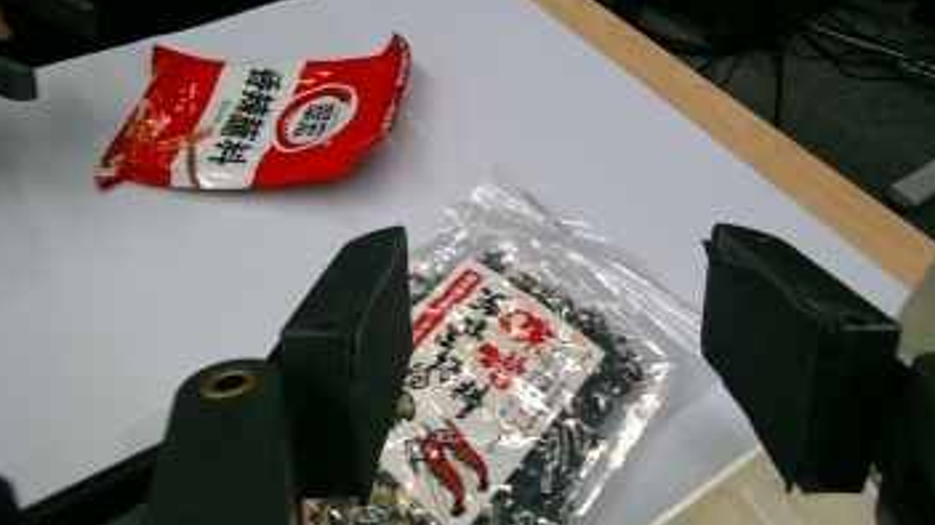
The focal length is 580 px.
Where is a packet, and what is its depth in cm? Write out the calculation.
Position in the image: (235, 126)
Endpoints: (126, 120), (398, 108)
Apparent size = sqrt((398 - 126)^2 + (120 - 108)^2) = 272 px
Physical size ≈ 20.1 cm
Distance from the camera = focal length * physical size / apparent size = 580 * 20.1 / 272 = 42.9 cm
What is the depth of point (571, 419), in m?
0.29
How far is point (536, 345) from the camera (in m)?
0.31
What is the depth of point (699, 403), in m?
0.32
